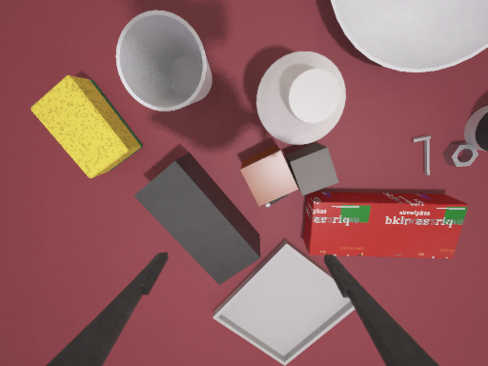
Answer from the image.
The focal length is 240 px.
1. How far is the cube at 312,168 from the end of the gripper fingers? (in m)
about 0.16m
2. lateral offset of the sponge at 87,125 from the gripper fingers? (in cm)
left 17cm
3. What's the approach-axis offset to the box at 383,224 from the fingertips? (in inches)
about 6in
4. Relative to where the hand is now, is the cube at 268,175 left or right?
right
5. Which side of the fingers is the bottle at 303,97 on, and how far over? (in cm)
right 3cm
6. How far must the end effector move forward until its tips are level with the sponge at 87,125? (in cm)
about 16cm
